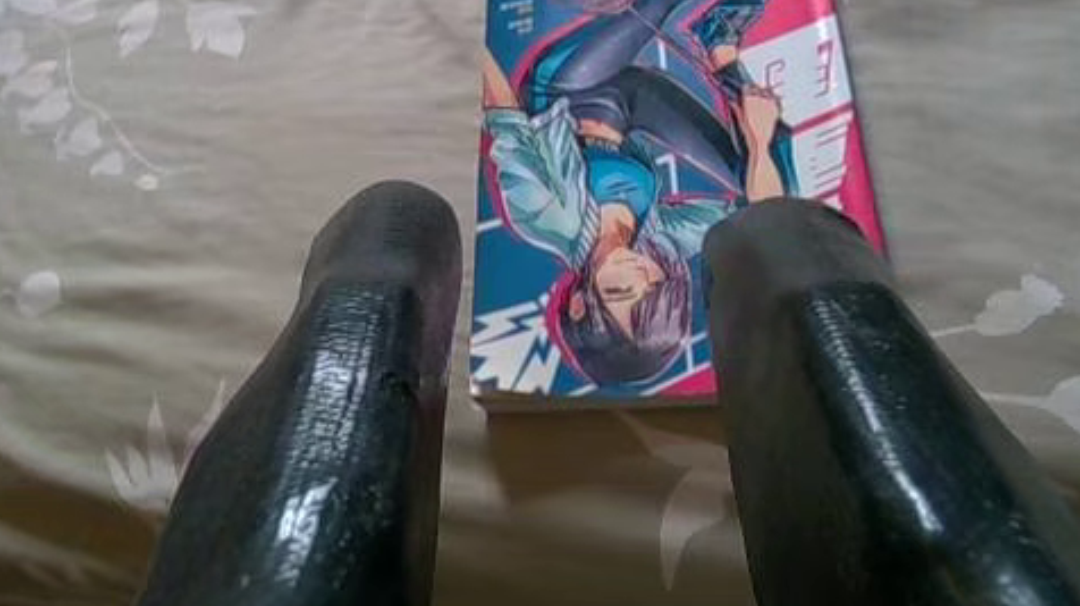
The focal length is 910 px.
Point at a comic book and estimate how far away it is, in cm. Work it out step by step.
Location: (670, 89)
Opposite edges: (480, 173), (866, 161)
Apparent size = sqrt((866 - 480)^2 + (173 - 161)^2) = 386 px
Actual size: about 14.9 cm
Depth = focal length * actual size / apparent size = 910 * 14.9 / 386 = 35.1 cm
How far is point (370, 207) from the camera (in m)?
0.094
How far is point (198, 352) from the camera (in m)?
0.361
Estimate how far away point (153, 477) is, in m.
0.346
